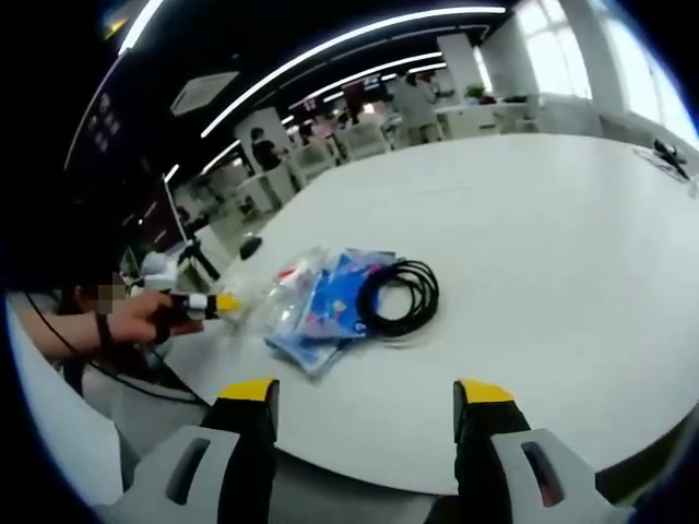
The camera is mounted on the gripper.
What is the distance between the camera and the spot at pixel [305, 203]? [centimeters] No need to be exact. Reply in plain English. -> The camera is separated from the spot at pixel [305, 203] by 84 cm.
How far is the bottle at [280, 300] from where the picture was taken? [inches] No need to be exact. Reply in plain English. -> The depth of the bottle at [280, 300] is 14 in.
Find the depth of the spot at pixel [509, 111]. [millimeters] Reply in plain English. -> In this image, the depth of the spot at pixel [509, 111] is roughly 2132 mm.
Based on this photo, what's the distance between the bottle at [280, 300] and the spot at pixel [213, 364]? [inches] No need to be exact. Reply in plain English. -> A string stretched from the bottle at [280, 300] to the spot at pixel [213, 364] would measure 7 in.
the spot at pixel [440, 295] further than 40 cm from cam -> No
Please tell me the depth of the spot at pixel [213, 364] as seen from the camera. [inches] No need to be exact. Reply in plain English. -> In this image, the depth of the spot at pixel [213, 364] is roughly 13 in.
